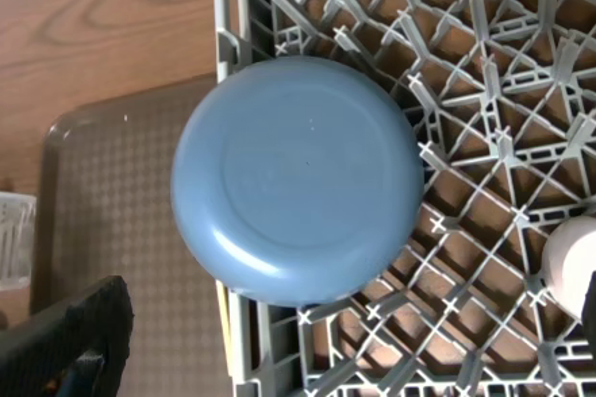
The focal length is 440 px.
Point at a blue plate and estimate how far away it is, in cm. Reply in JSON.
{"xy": [298, 165], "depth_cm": 30.9}
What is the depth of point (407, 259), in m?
0.386
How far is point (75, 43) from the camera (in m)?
0.588
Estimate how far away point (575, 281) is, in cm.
25.4
